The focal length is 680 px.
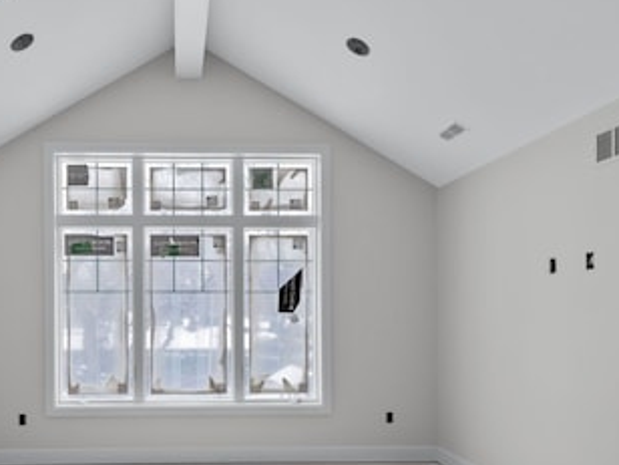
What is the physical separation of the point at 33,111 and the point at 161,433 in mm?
2818

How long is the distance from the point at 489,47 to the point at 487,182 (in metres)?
1.44

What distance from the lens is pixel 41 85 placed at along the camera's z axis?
487 centimetres

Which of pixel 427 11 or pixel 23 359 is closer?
pixel 427 11

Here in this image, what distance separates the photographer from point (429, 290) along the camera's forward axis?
6.04 metres

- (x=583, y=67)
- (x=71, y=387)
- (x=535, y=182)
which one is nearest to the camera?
(x=583, y=67)

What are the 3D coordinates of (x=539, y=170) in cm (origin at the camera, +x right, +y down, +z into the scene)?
(139, -37, 459)

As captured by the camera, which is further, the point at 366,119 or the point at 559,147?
the point at 366,119

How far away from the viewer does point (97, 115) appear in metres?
5.63

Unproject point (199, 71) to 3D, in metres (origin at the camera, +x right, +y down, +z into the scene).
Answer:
(-0.93, -1.33, 5.71)

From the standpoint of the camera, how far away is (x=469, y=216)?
5506 millimetres

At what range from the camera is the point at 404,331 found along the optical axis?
595 centimetres

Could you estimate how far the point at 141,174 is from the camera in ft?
18.9

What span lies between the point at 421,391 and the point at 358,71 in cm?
273

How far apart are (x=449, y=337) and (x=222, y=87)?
111 inches

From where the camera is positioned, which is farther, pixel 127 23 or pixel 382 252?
pixel 382 252

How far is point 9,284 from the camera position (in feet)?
17.5

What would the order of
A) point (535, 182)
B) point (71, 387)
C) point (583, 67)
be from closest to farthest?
1. point (583, 67)
2. point (535, 182)
3. point (71, 387)

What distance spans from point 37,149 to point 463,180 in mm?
3466

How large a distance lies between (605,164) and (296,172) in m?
2.69

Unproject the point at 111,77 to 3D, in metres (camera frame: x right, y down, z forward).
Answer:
(-1.65, -1.28, 5.56)

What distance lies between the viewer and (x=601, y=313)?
392cm

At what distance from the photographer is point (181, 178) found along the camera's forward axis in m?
5.88
